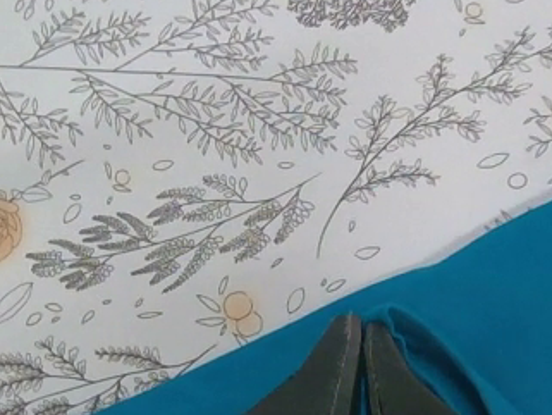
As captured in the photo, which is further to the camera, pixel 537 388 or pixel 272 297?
pixel 272 297

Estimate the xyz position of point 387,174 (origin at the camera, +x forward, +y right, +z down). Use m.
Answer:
(0.243, 0.041, -0.012)

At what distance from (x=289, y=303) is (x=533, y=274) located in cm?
8.6

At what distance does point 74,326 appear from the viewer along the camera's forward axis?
259 mm

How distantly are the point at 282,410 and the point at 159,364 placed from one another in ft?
0.54

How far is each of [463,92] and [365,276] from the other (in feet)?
0.25

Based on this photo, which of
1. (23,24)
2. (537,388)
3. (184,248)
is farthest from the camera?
(23,24)

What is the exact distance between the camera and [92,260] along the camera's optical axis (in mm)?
263

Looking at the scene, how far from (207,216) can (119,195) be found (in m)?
0.04

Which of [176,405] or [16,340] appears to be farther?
[16,340]

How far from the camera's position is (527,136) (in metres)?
0.23

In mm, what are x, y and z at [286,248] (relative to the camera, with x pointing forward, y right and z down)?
(246, 4, 15)

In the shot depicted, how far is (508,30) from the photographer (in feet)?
0.80

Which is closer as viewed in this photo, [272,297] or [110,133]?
[272,297]

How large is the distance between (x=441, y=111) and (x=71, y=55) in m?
0.15

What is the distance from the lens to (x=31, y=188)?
0.28 meters

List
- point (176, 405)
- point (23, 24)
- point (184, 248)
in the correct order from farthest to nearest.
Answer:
point (23, 24), point (184, 248), point (176, 405)

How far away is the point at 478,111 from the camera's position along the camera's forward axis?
0.24 metres

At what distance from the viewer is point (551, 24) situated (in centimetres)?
24.1

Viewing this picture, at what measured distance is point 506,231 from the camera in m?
0.22

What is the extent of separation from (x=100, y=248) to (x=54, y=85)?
7.0 cm

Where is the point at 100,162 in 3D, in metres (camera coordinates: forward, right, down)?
(0.270, -0.066, -0.017)

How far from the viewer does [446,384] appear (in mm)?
211
